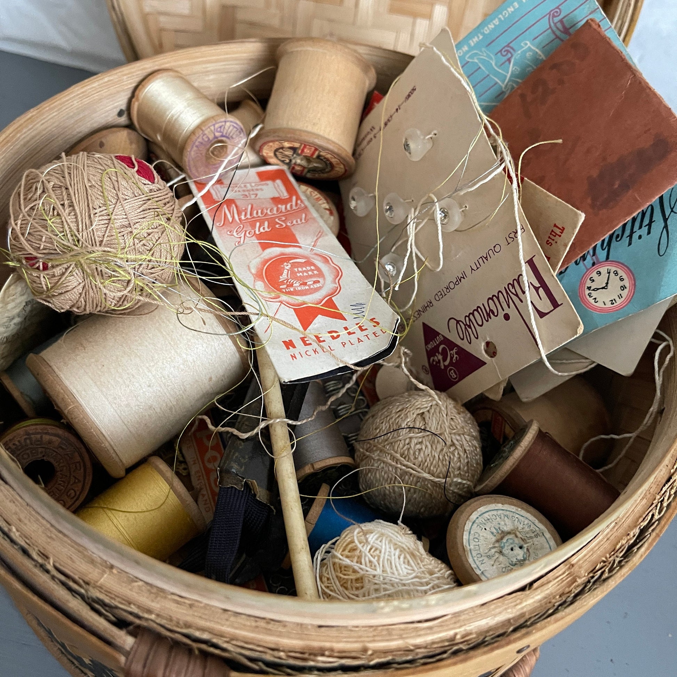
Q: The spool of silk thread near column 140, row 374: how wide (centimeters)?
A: 4 cm.
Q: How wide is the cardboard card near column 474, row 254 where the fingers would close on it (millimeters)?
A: 54 mm.
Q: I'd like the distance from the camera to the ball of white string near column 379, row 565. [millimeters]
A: 237 mm.
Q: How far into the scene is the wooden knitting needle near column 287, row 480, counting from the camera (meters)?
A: 0.25 m.
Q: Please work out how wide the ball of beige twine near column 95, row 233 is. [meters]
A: 0.05 m.
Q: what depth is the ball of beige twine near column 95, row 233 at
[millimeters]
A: 242 mm.
